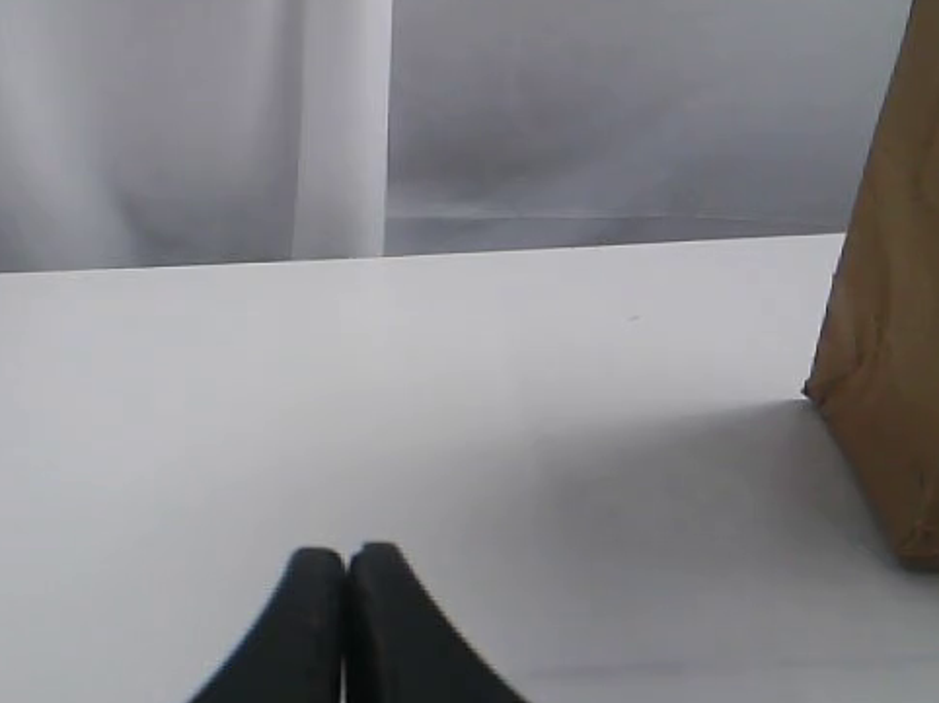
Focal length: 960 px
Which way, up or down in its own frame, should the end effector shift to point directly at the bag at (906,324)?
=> down
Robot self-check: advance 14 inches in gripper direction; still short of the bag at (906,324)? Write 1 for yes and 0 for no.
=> 0
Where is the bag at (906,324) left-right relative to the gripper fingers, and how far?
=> 8.8 inches right
